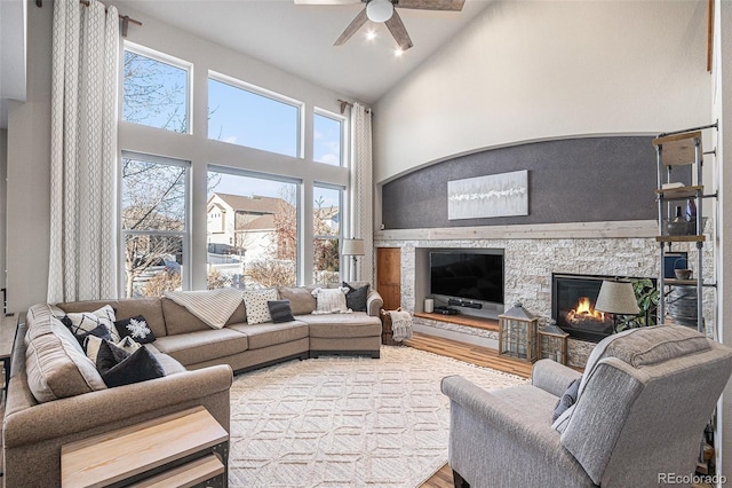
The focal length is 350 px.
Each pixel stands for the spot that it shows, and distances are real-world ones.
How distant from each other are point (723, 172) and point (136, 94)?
5.42 m

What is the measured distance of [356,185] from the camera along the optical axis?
20.9 feet

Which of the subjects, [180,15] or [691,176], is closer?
[691,176]

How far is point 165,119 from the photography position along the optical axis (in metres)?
4.42

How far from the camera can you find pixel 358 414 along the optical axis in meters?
2.96

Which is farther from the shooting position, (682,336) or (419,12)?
(419,12)

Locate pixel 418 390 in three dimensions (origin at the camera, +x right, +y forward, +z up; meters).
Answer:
(0.52, 3.46, -1.45)

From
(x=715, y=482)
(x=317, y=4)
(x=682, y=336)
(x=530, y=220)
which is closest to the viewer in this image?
(x=682, y=336)

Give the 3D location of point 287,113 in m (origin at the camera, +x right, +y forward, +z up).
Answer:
(-1.27, 5.68, 2.11)

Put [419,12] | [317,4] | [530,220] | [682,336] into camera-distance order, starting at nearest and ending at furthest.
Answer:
1. [682,336]
2. [317,4]
3. [419,12]
4. [530,220]

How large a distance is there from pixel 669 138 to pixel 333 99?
16.3 feet

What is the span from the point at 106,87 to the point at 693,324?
5.85 meters

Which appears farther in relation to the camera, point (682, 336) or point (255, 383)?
point (255, 383)

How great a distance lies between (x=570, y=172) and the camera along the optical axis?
438cm

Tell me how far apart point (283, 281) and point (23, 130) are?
135 inches

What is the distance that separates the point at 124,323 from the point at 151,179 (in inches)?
73.3

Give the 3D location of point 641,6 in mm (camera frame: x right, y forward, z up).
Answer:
(2938, 3729, 2535)

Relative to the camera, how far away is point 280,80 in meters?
5.46

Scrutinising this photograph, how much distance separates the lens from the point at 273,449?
2.45m

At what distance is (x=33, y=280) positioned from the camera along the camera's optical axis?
3525mm

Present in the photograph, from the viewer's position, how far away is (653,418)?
1.27m

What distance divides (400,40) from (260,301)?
3475 millimetres

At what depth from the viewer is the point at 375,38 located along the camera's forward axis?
5.06 m
